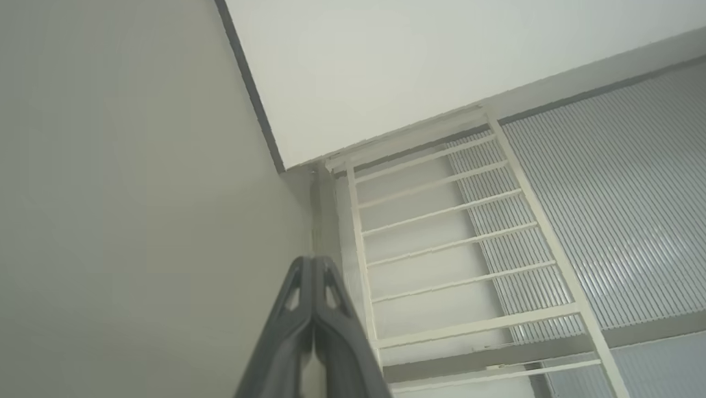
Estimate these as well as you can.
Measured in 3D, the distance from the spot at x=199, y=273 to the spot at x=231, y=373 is 9.6 inches.
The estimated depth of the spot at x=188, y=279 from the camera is 28.5 inches.
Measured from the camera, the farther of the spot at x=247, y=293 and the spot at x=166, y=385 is the spot at x=247, y=293.
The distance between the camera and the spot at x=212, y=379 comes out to 27.0 inches.
